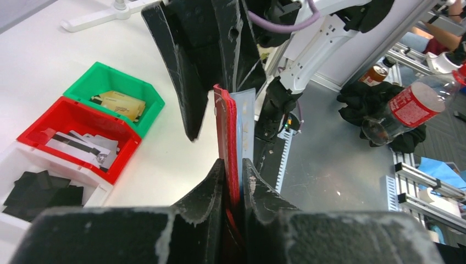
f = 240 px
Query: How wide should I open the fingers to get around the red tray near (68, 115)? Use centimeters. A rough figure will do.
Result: 12 centimeters
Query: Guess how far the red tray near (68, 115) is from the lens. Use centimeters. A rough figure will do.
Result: 52 centimeters
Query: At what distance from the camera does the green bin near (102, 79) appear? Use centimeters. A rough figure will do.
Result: 58 centimeters
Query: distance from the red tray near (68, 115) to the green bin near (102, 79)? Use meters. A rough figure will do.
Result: 0.12 meters
